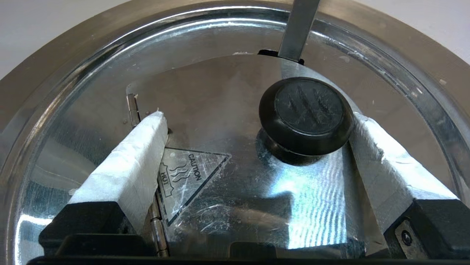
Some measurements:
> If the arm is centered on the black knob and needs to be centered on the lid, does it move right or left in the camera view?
Left
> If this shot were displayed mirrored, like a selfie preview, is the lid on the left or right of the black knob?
Right
